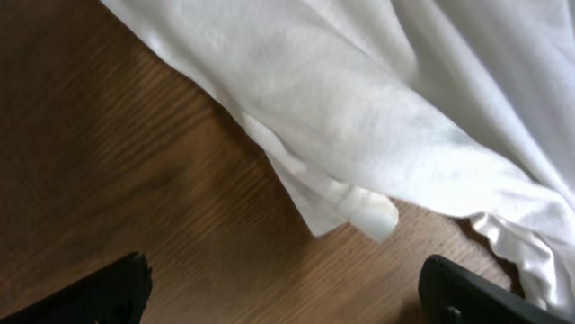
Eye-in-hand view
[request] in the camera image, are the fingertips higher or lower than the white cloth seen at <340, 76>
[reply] Lower
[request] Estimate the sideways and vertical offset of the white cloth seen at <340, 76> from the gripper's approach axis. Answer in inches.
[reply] Right: 0.7in, up: 2.3in
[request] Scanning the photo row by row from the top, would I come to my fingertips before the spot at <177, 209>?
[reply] No
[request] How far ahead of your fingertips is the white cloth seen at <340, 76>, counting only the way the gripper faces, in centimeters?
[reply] 2.3cm
